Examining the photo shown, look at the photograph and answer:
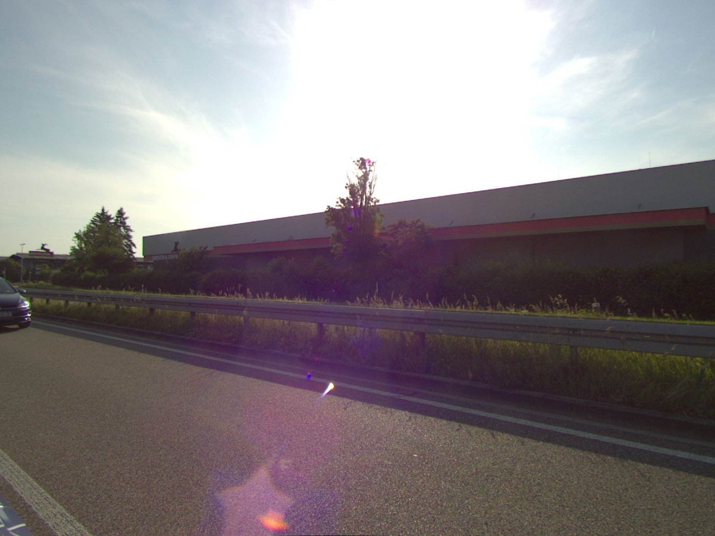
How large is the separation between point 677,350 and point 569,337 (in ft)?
3.15

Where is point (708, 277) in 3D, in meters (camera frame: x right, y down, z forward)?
(16.78, 0.44, 22.34)

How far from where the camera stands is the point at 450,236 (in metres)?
36.9

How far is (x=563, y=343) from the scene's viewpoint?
510 centimetres

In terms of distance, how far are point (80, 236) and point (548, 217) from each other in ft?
238

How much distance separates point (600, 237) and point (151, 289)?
5070cm

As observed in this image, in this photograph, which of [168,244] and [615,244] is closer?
[615,244]

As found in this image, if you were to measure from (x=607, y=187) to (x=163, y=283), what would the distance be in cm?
4815

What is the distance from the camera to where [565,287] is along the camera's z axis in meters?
26.3

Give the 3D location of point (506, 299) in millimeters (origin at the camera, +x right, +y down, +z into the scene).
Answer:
(9298, 1923, 28475)

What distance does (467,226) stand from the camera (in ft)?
118

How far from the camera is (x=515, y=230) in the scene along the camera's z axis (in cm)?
3372

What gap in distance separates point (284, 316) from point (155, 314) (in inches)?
195

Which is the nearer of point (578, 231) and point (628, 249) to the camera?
point (578, 231)

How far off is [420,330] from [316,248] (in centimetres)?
4058

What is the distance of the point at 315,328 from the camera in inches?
319

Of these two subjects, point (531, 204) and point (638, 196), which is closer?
point (638, 196)

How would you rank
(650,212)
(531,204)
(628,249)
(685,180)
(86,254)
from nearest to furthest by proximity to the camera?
(650,212) → (685,180) → (628,249) → (531,204) → (86,254)

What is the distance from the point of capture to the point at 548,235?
1322 inches

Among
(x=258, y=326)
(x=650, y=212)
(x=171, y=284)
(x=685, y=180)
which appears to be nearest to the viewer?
(x=258, y=326)

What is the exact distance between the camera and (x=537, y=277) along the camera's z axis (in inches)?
1062

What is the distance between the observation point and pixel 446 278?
104ft

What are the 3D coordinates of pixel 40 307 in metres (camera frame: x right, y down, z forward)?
(-11.77, 1.41, 15.97)
